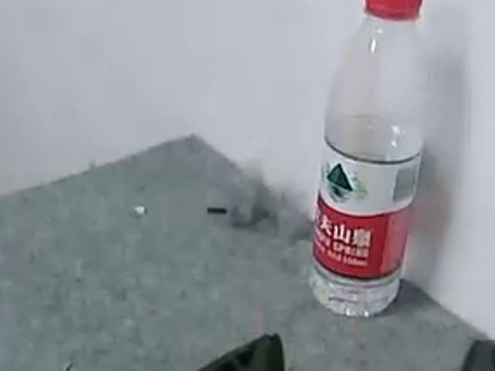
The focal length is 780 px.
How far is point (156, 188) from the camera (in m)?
0.622
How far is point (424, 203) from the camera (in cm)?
53.2
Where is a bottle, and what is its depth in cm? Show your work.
Location: (372, 115)
Endpoints: (326, 139), (421, 149)
Apparent size = sqrt((421 - 326)^2 + (149 - 139)^2) = 96 px
Real size ≈ 5.7 cm
Depth = focal length * real size / apparent size = 780 * 5.7 / 96 = 46.3 cm
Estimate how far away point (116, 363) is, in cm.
47.3
